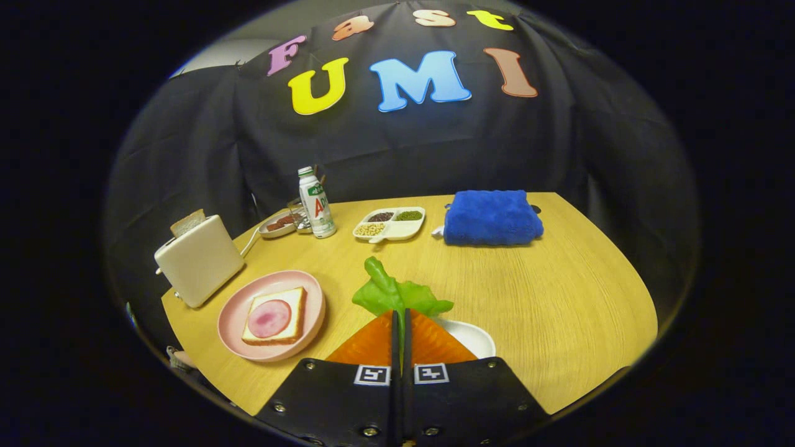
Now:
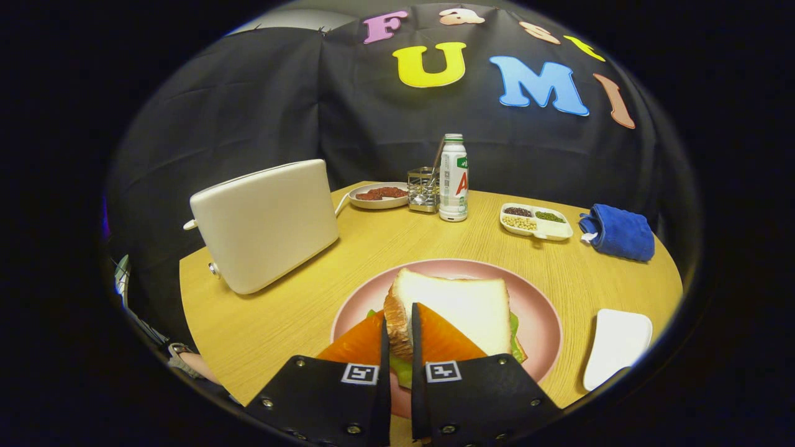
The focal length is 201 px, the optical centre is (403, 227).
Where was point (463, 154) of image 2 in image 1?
[313, 183]
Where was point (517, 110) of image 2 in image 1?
[395, 114]
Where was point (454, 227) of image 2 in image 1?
[321, 243]
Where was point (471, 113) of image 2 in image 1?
[355, 128]
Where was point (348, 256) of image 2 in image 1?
[249, 276]
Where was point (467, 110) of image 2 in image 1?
[347, 127]
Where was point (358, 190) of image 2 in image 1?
[268, 222]
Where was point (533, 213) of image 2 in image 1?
[394, 216]
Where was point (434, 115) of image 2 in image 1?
[325, 137]
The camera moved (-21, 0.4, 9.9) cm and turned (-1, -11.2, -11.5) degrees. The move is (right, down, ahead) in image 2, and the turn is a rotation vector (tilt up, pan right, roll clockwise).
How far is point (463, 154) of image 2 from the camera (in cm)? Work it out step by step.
Same point in image 1: (313, 183)
Lens distortion: too large to triangulate
Depth: about 34.6 cm
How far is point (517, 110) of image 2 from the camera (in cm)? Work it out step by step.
Same point in image 1: (395, 114)
Lens distortion: too large to triangulate
Depth: about 46.9 cm
